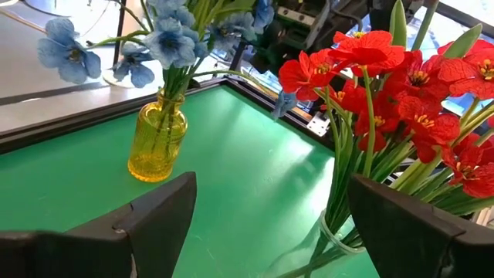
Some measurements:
What's the fingertip-to-target distance if the target is the green leaf seen at (458,49) (inches)?
5.0 inches
left/right distance from the fingertips to the yellow vase seen at (162,120)
Answer in inches.
left by 4.7 inches
Am I, at my fingertips, closer than 2.8 inches to the green stem seen at (369,154)? Answer yes or no.
no
With 20 inches more along my pointing direction, would I still be short of the yellow vase seen at (162,120)? Answer yes or no.
no
